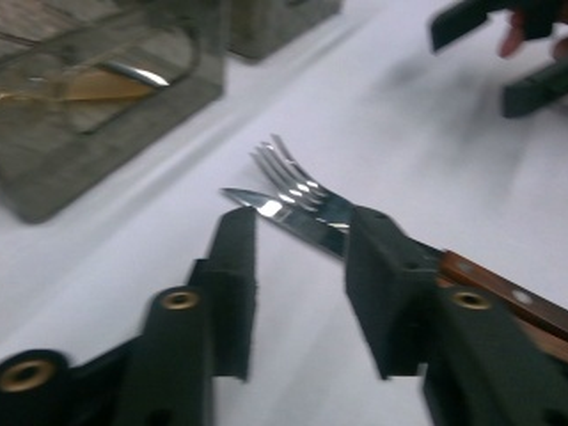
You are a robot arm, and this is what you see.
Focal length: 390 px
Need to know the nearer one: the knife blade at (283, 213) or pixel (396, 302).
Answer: pixel (396, 302)
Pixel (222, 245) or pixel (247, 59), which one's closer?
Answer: pixel (222, 245)
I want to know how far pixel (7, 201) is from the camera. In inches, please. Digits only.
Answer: 6.7
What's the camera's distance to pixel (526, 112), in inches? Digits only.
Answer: 8.2
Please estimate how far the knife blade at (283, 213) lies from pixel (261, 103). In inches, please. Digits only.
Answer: 3.9
